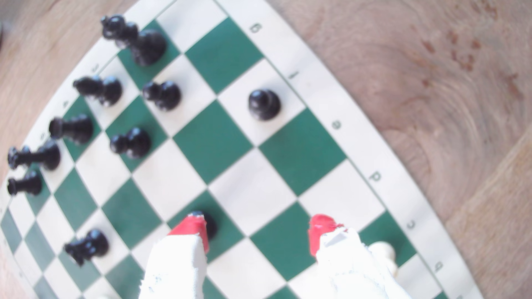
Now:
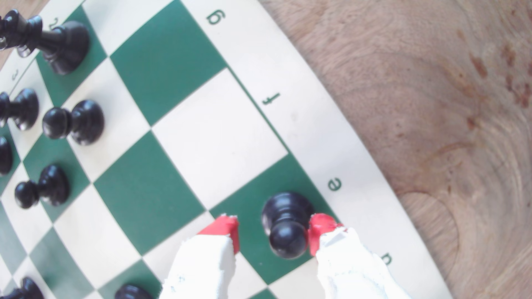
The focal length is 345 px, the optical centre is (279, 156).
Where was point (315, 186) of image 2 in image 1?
[324, 126]
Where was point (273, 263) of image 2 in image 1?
[300, 181]
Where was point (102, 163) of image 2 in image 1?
[180, 122]
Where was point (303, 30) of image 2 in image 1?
[310, 33]
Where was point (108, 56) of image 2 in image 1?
[183, 53]
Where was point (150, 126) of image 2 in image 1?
[217, 96]
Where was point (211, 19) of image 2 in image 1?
[253, 29]
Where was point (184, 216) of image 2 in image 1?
[240, 152]
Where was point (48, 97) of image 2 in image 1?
[132, 81]
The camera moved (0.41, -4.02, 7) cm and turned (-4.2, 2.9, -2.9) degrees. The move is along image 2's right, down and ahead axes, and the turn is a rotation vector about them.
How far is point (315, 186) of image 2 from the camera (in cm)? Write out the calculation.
Match in image 1: (324, 126)
Lens distortion: small
With the camera's turn undone = (324, 126) rotated by (4.2, -2.9, 2.9) degrees = (309, 102)
Parallax in y = 102 - 186 = -84 px
Pixels from centre = 102 - 156 = -54 px
Depth = (focal length * move down - pixels from centre * move ahead) / parallax = (345 * (-4.02) - (-54) * 7) / (-84) = (-1386.9 - (-378)) / (-84) = -1008.9 / (-84) = 12.0 cm
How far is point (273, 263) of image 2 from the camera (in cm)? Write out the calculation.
Match in image 1: (300, 181)
Lens distortion: too large to triangulate
Depth: about 12.4 cm
